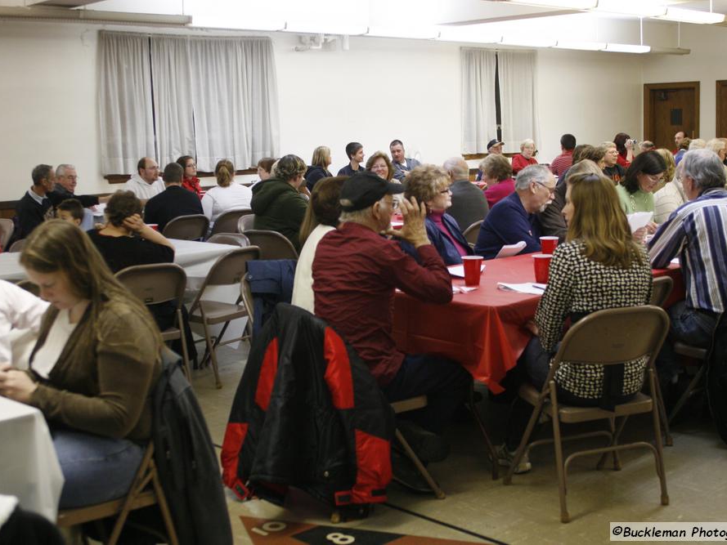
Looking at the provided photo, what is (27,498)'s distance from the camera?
206 cm

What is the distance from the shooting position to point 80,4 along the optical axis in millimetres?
8272

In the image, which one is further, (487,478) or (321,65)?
(321,65)

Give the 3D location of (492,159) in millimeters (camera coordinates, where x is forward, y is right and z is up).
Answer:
(6783, 971, 848)

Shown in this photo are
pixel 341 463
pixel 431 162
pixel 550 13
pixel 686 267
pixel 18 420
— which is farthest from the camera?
pixel 431 162

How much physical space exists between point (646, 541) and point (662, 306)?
120 cm

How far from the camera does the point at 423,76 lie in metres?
12.8

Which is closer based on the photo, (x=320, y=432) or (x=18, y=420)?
(x=18, y=420)

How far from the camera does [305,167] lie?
260 inches

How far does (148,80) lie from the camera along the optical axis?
979 centimetres

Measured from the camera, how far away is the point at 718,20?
36.7ft

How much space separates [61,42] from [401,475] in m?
7.34

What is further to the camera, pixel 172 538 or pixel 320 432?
pixel 320 432

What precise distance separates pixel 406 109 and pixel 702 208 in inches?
355

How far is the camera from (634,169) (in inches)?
200

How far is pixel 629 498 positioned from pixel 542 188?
177 centimetres

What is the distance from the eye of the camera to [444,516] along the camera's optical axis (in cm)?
316

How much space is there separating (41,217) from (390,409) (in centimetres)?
526

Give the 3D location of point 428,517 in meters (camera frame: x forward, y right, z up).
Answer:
(3.16, 0.23, -0.86)

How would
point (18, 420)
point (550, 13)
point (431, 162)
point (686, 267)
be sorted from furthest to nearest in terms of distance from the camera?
point (431, 162), point (550, 13), point (686, 267), point (18, 420)

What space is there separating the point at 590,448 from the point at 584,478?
361 millimetres

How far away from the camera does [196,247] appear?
5.39m

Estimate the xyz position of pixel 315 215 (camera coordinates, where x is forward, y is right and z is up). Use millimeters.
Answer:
(3756, -201, 238)
